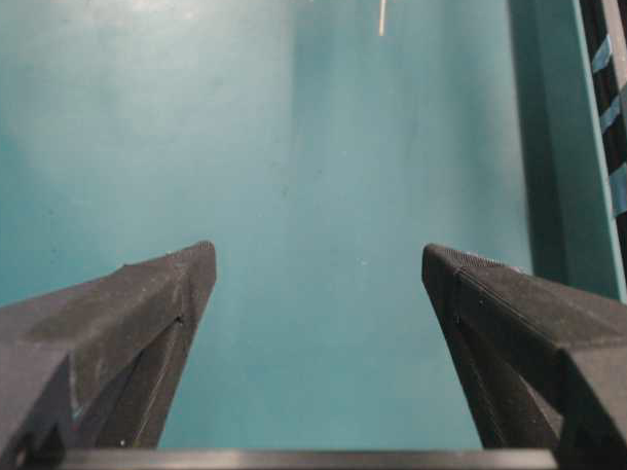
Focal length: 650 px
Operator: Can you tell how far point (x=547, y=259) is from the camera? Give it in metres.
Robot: 0.262
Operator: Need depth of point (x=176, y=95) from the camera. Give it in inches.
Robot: 11.4
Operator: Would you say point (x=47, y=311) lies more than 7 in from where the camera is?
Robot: No
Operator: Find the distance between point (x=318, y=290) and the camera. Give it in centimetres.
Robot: 25.4
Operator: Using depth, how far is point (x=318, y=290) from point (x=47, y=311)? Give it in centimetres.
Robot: 15.2
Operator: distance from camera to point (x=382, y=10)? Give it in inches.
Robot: 12.3
